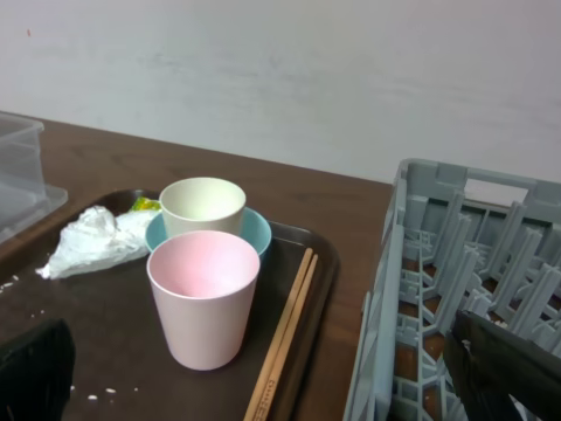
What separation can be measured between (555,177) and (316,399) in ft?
1.58

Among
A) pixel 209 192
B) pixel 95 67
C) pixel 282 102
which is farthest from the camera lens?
pixel 95 67

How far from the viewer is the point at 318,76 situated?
57.2 cm

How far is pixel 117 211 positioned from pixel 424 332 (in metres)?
0.37

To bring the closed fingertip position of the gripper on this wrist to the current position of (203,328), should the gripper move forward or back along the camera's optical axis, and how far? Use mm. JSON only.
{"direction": "forward", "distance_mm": 147}

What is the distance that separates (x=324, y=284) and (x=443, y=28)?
0.38 metres

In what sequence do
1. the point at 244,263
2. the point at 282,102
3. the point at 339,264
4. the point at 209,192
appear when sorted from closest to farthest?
the point at 244,263 < the point at 209,192 < the point at 339,264 < the point at 282,102

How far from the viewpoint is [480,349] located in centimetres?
8.5

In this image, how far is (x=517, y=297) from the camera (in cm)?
36.9

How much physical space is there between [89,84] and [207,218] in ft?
1.66

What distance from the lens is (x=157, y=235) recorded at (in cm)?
34.8

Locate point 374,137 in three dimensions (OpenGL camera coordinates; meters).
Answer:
(0.142, 0.111, -0.589)

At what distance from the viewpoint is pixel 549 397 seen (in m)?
0.07

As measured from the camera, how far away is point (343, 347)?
31.6cm

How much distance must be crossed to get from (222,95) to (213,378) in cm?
47.4

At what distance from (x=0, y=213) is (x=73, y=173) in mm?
151

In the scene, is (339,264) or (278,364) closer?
(278,364)

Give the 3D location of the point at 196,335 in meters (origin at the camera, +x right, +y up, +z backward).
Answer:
(-0.055, -0.082, -0.247)

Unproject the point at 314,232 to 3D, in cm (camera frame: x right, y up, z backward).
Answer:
(3.8, -2.5, -43.6)

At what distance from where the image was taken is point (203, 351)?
0.26 m

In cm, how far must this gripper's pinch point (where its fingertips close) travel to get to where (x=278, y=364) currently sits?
20.7

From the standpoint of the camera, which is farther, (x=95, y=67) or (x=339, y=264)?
(x=95, y=67)

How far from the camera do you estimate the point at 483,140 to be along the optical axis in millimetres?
550

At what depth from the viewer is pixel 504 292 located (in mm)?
359

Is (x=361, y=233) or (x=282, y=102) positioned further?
(x=282, y=102)

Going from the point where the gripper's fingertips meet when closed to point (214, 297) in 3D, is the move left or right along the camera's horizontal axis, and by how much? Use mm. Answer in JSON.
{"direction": "left", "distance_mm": 33}

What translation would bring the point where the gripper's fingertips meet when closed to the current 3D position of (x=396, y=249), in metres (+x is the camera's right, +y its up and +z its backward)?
(0.087, 0.007, -0.174)
